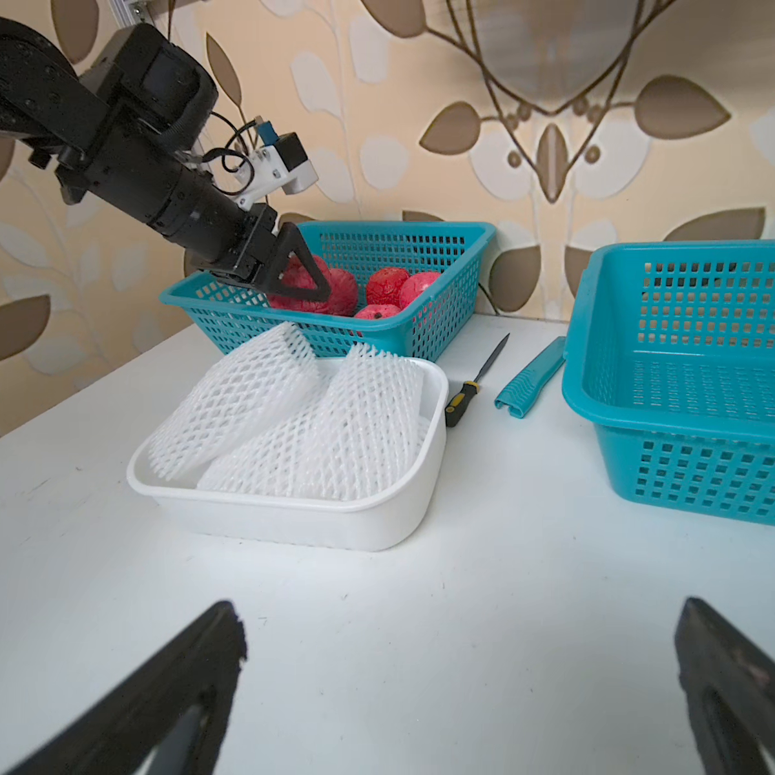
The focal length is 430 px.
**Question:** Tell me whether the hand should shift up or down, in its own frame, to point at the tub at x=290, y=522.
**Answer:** down

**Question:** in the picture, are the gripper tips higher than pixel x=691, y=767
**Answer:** yes

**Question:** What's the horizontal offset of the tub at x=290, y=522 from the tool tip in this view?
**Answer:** 11.7 centimetres to the left

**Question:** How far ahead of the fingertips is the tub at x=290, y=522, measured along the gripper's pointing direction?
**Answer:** 17.3 centimetres

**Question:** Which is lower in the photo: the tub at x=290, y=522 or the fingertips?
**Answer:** the fingertips

